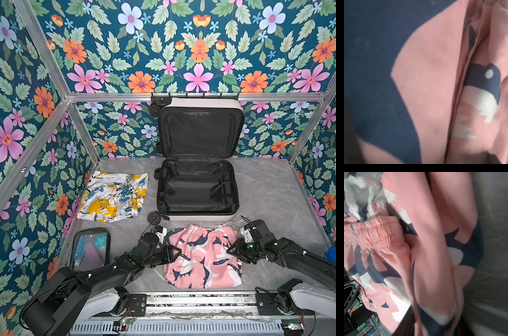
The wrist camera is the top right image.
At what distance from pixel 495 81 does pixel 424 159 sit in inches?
2.06

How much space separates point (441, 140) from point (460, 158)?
1.3 centimetres

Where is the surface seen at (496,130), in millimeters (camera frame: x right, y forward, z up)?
(42, 89, -27)

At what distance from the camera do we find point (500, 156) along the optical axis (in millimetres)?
91

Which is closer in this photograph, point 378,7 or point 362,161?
point 378,7

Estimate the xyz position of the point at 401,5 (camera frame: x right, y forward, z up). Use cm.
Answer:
(-0.9, 6.2, 2.7)

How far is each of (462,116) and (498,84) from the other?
2.6 centimetres

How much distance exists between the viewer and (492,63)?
8.7 centimetres

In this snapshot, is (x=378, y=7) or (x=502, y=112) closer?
(x=378, y=7)

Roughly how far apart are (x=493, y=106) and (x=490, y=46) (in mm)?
35

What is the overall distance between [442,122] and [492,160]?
0.032 meters

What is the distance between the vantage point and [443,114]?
0.273 feet

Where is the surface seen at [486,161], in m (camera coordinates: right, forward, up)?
(0.034, 0.086, -0.042)

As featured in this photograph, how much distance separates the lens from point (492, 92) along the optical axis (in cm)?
8.2

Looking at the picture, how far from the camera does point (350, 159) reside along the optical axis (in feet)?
0.283

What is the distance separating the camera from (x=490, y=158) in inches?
3.22

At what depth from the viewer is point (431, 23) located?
7.0 centimetres

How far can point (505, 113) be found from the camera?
0.094m

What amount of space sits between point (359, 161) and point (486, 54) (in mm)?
86

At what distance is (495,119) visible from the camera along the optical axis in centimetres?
8.8
